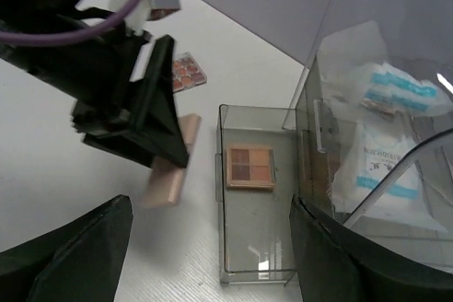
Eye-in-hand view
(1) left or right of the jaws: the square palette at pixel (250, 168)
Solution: right
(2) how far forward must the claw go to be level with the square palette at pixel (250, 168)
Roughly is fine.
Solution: approximately 24 centimetres
